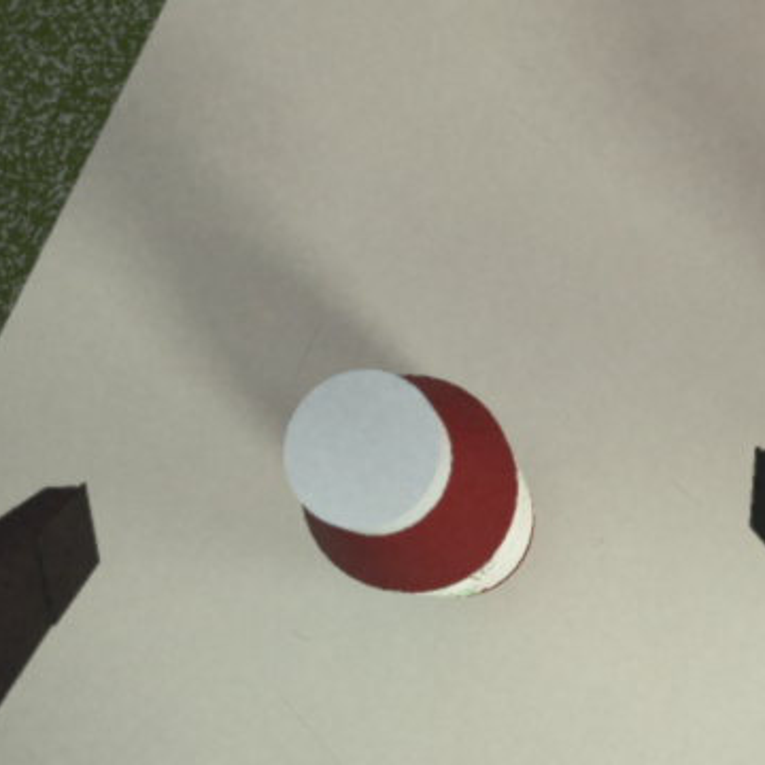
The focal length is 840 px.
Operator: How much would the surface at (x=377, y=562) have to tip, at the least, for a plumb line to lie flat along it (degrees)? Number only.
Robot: 25
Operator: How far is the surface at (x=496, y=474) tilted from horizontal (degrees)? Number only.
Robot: 65
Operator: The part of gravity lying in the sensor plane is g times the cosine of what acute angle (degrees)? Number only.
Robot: 70
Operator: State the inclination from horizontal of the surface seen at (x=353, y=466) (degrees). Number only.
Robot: 0
